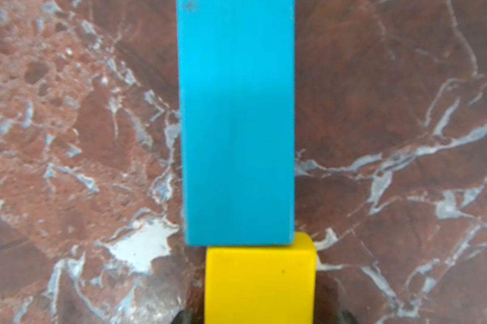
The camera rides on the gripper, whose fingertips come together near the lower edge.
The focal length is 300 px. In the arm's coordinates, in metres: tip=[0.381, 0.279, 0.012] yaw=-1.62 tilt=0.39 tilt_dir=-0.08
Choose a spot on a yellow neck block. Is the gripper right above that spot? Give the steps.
Yellow neck block: at (259, 279)
Where the gripper would land: (265, 322)
Gap right in the image: about -0.002 m
Gap up in the image: about 0.019 m
Image right, in the arm's axes = (cos(yaw), sin(yaw)) = (cos(-1.62), sin(-1.62)) = (-0.049, -0.999)
Image up, in the arm's axes = (-sin(yaw), cos(yaw)) = (0.999, -0.049)
Move = gap right * image right + gap up * image up = -0.002 * (-0.049, -0.999) + 0.019 * (0.999, -0.049) = (0.019, 0.001) m
Goal = tip + move = (0.381, 0.279) + (0.019, 0.001) = (0.400, 0.280) m
Distance to move = sqrt(0.019^2 + 0.001^2) = 0.019 m
Lined up (within 0.02 m)? 0.019 < 0.02, so yes
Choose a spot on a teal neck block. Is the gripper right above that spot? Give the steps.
Teal neck block: at (236, 66)
Where the gripper would land: (265, 322)
Gap right in the image: about -0.009 m
Gap up in the image: about 0.072 m
Image right, in the arm's axes = (cos(yaw), sin(yaw)) = (cos(-1.62), sin(-1.62)) = (-0.049, -0.999)
Image up, in the arm's axes = (-sin(yaw), cos(yaw)) = (0.999, -0.049)
Move = gap right * image right + gap up * image up = -0.009 * (-0.049, -0.999) + 0.072 * (0.999, -0.049) = (0.072, 0.005) m
Goal = tip + move = (0.381, 0.279) + (0.072, 0.005) = (0.453, 0.284) m
Distance to move = sqrt(0.072^2 + 0.005^2) = 0.072 m
Lined up (within 0.02 m)? 0.072 >= 0.02, so no
